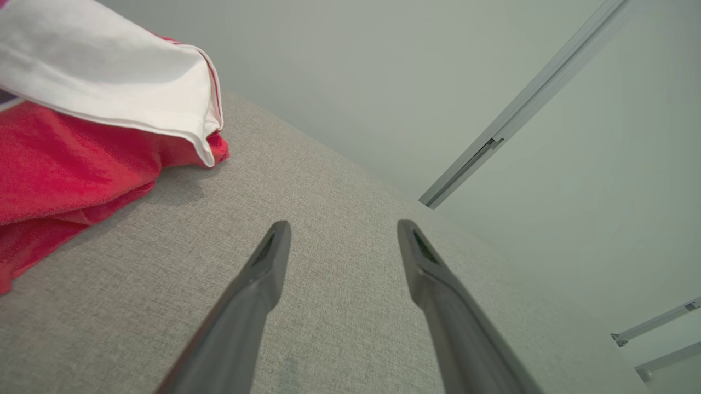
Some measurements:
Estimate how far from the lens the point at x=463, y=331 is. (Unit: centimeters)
6.2 centimeters
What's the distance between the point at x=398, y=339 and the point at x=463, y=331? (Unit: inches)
6.8 inches
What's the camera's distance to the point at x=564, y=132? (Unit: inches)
23.6 inches
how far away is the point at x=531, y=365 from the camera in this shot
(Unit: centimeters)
27.9 centimeters
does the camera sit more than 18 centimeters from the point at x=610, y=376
yes
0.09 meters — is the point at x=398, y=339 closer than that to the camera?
no
